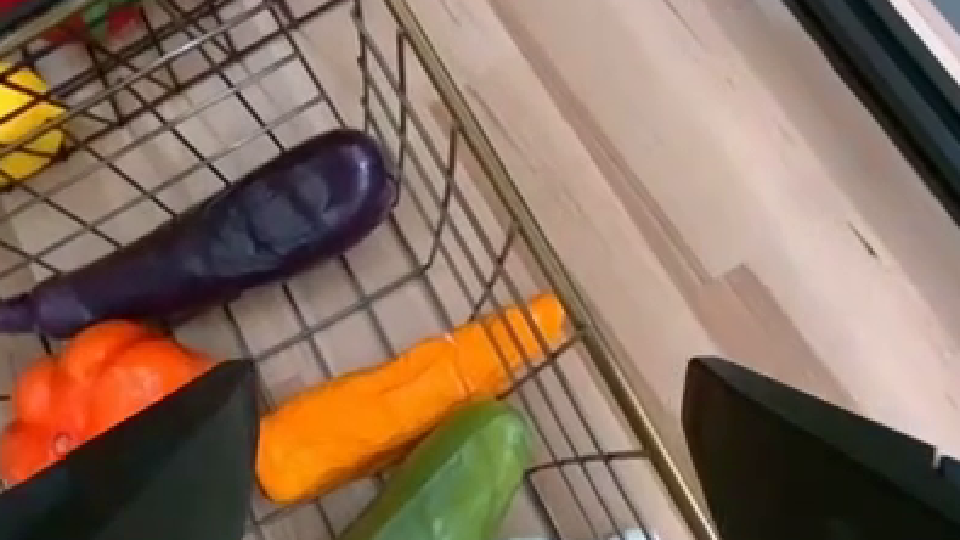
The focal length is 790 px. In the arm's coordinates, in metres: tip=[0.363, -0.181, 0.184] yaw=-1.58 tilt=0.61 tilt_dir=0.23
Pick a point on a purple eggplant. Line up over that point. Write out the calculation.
Purple eggplant: pixel (215, 237)
Spot straight below the gripper: (517, 426)
Offset right in the image ≈ -0.107 m
Offset up in the image ≈ 0.067 m
Image right, in the arm's axes = (cos(yaw), sin(yaw)) = (cos(-1.58), sin(-1.58)) = (-0.009, -1.000)
Image up, in the arm's axes = (-sin(yaw), cos(yaw)) = (1.000, -0.009)
Move = offset right * image right + offset up * image up = -0.107 * (-0.009, -1.000) + 0.067 * (1.000, -0.009) = (0.068, 0.106) m
New position = tip + move = (0.363, -0.181) + (0.068, 0.106) = (0.431, -0.075) m
Length of the move = sqrt(0.068^2 + 0.106^2) = 0.126 m
Lined up to begin with (within 0.02 m)? 0.126 >= 0.02, so no
